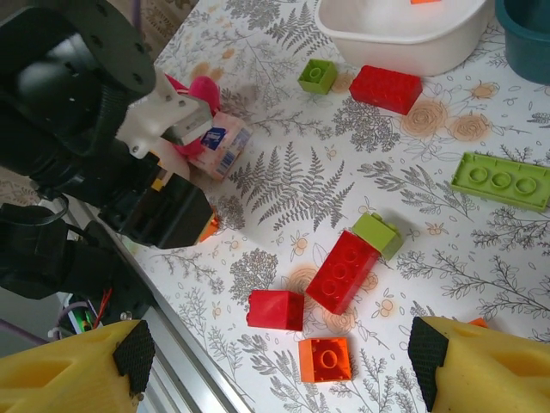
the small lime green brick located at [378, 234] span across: 22 millimetres
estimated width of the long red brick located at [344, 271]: 36 millimetres
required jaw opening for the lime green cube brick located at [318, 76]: 39 millimetres
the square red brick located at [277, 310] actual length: 48 millimetres
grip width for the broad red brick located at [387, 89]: 36 millimetres
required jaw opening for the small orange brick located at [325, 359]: 40 millimetres
